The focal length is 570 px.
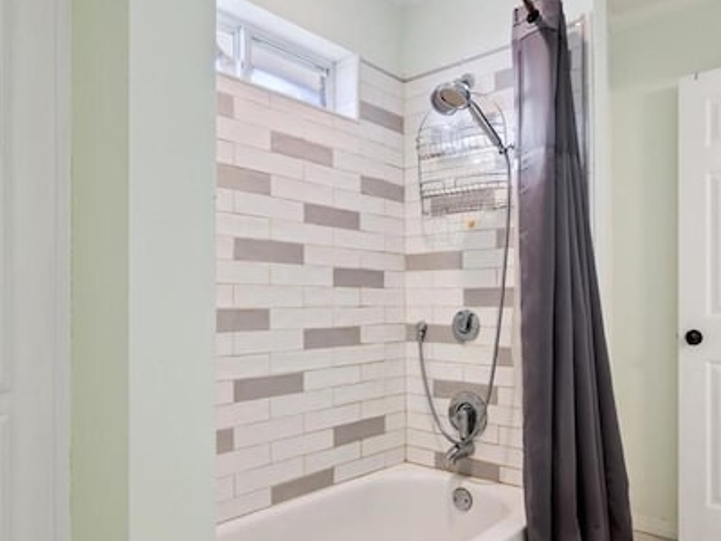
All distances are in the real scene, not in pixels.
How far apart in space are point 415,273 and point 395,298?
15cm

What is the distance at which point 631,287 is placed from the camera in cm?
278

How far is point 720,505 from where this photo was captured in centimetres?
238

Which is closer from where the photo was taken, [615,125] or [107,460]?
[107,460]

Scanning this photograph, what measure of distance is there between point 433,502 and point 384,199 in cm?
130

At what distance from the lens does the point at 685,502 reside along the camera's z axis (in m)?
2.47

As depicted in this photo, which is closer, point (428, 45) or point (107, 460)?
point (107, 460)

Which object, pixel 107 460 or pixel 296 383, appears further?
pixel 296 383

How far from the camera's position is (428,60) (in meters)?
2.58

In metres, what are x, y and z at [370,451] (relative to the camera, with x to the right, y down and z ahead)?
(0.04, 0.78, 2.42)

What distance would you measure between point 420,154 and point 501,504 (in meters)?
1.50

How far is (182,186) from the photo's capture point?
0.88 m

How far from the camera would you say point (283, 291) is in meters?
2.10

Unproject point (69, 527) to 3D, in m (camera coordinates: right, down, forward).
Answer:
(-0.51, 0.45, 0.99)

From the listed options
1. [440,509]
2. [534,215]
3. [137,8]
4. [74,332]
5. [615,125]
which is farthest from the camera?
[615,125]

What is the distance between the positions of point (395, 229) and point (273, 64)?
852mm

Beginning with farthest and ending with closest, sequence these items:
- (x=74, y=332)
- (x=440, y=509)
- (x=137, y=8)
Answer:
(x=440, y=509), (x=74, y=332), (x=137, y=8)

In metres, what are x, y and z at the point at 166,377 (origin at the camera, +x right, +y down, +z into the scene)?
(-0.29, 0.16, 0.85)

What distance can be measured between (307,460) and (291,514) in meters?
0.21

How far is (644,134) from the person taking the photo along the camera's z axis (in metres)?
2.77

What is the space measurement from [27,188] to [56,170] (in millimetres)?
57

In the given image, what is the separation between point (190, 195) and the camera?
0.89 metres

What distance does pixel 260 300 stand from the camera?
202cm
